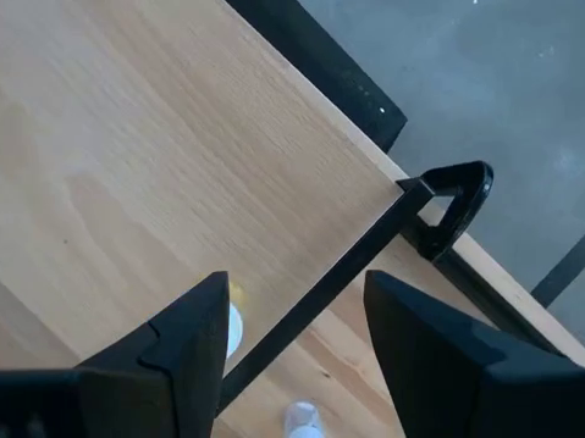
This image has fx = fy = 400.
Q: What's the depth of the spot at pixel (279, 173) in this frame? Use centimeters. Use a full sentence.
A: The spot at pixel (279, 173) sits 22.3 centimeters from the camera.
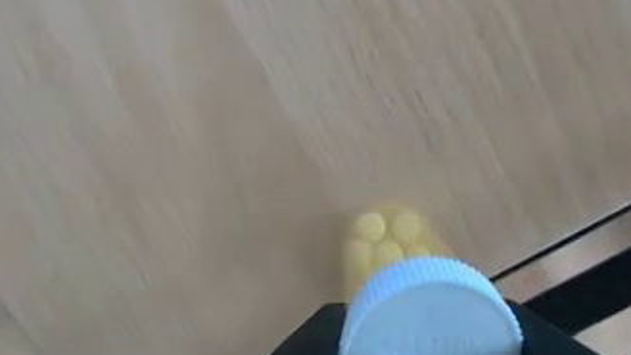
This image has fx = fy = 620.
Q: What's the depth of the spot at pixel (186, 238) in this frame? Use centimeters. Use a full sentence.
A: The spot at pixel (186, 238) sits 14.8 centimeters from the camera.
